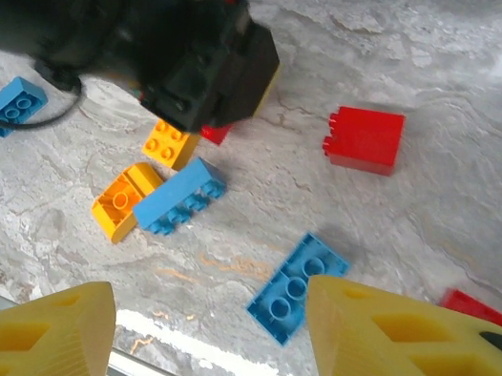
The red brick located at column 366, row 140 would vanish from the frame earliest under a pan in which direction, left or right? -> left
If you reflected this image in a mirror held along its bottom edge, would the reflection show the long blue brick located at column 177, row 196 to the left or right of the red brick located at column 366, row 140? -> left
